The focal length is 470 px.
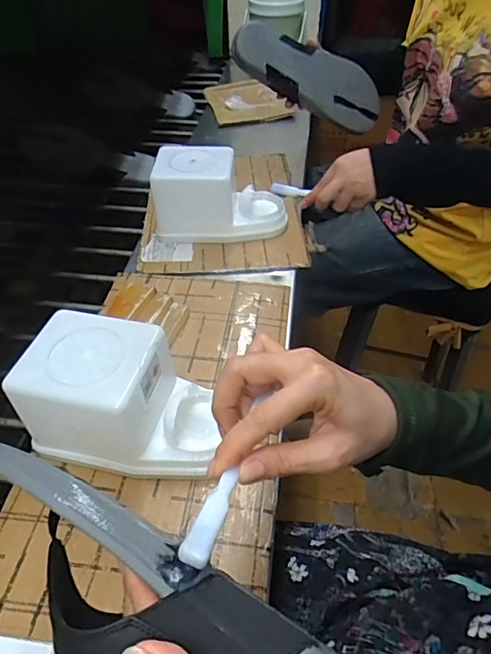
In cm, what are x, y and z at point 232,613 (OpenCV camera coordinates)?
(-0.6, 12.9, 21.4)

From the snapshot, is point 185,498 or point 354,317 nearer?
point 185,498

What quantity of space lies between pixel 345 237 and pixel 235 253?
288mm

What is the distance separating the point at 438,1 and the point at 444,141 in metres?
0.21

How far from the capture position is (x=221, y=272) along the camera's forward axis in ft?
2.12

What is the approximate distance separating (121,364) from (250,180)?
55.5cm

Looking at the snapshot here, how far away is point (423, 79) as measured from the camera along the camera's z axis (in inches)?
29.36

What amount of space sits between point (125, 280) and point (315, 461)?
0.43 metres

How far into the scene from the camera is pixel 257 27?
70.5cm

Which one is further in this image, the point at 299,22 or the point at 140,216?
the point at 299,22

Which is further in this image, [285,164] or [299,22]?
[299,22]

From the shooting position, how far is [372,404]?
28.0 cm

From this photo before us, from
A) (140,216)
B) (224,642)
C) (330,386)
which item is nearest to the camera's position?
(224,642)

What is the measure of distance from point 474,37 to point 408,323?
1107 mm

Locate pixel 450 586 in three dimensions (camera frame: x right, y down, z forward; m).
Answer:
(0.182, 0.230, 0.419)

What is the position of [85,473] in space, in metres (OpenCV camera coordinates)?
(-0.147, 0.135, 0.439)

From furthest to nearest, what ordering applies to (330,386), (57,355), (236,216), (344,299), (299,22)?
1. (299,22)
2. (344,299)
3. (236,216)
4. (57,355)
5. (330,386)

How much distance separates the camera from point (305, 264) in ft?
2.16

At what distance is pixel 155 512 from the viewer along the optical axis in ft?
1.35

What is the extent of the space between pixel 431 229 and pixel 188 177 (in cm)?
44.0

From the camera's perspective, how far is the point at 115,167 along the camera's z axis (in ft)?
2.94

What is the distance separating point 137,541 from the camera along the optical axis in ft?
0.72

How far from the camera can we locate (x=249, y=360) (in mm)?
276
